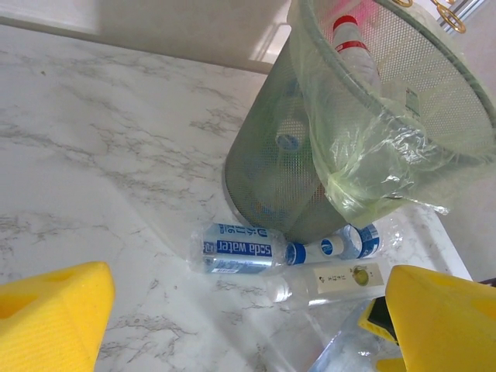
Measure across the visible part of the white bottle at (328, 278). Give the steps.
True size: about 5.2 cm
Endpoints: (326, 262), (331, 301)
Apparent size = sqrt((331 - 326)^2 + (301 - 262)^2) = 39 px
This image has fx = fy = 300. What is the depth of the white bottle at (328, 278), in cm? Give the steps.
Depth = focal length * true size / apparent size = 300 * 5.2 / 39 = 40.0 cm
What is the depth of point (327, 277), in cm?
40.9
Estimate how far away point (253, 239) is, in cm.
39.3
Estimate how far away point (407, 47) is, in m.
0.412
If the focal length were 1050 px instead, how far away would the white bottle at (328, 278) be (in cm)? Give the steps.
Depth = focal length * true size / apparent size = 1050 * 5.2 / 39 = 140.0 cm
